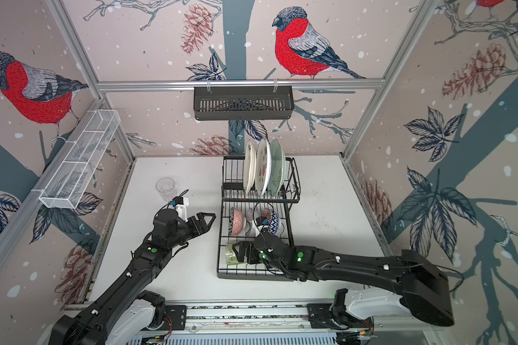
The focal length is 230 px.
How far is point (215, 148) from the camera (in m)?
1.251
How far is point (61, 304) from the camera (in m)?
0.759
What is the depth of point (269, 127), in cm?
115.9
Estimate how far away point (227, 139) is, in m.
1.206
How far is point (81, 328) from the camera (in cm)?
42.2
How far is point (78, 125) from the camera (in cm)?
85.3
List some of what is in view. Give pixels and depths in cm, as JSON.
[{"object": "clear plastic cup", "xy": [167, 187], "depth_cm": 106.7}, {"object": "cream plate", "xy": [249, 168], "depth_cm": 69.4}, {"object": "aluminium base rail", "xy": [219, 326], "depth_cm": 73.4}, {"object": "white patterned plate", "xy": [264, 179], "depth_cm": 69.1}, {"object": "pale green plate", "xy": [277, 177], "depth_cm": 71.1}]
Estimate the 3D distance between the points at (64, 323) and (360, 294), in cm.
68.1
